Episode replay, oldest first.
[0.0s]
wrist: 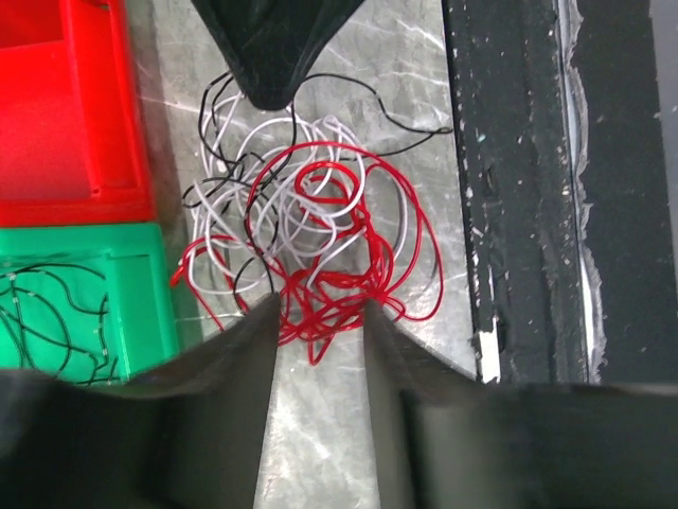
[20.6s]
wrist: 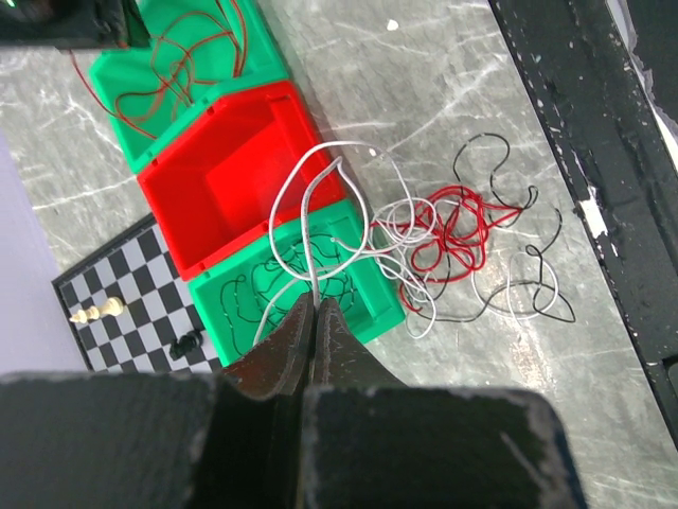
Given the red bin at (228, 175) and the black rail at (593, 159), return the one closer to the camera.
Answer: black rail
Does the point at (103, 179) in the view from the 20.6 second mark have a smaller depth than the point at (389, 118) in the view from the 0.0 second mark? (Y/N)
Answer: N
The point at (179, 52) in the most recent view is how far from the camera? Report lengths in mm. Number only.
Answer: 447
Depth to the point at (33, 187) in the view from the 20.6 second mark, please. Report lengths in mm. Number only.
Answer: 651
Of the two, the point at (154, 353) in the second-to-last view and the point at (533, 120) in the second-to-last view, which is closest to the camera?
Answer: point at (154, 353) in the second-to-last view
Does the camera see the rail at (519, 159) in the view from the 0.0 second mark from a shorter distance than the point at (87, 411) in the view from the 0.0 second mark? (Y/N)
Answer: N
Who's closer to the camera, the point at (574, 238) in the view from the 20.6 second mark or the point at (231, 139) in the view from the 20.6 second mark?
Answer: point at (574, 238) in the view from the 20.6 second mark
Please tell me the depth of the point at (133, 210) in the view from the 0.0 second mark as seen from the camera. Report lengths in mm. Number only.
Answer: 195
